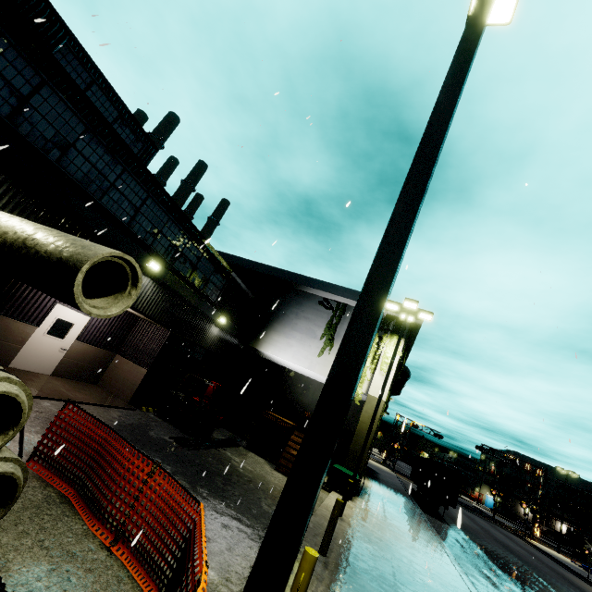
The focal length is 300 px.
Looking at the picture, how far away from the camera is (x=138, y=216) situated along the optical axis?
1061cm

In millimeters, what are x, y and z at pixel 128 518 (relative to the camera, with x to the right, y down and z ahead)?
(-2501, 3315, 4410)

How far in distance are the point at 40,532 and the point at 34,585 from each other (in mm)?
952

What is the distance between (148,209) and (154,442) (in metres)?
8.10

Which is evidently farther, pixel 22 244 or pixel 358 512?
pixel 358 512

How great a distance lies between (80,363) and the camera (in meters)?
12.2

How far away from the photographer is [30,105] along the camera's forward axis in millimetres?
7234

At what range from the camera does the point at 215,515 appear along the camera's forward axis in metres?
6.80

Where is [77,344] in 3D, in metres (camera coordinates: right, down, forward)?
(-8.76, 1.95, 11.86)

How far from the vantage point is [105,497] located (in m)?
4.66

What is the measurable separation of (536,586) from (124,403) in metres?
22.4

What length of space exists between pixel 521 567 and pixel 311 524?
19696 millimetres

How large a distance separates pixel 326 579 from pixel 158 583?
378 centimetres

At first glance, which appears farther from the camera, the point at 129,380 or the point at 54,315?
the point at 129,380

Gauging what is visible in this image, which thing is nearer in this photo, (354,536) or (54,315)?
(354,536)

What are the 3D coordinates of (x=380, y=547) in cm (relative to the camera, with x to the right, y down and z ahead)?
(267, 793, 935)

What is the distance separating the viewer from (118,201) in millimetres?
9820

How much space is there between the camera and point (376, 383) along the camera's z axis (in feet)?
55.2

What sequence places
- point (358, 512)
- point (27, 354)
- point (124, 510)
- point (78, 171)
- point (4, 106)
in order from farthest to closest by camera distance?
point (358, 512), point (27, 354), point (78, 171), point (4, 106), point (124, 510)

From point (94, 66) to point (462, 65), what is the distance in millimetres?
13155

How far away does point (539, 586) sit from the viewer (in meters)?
15.5

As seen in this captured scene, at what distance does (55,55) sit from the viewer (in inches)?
380

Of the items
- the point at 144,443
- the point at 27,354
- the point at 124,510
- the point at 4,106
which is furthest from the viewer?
the point at 27,354
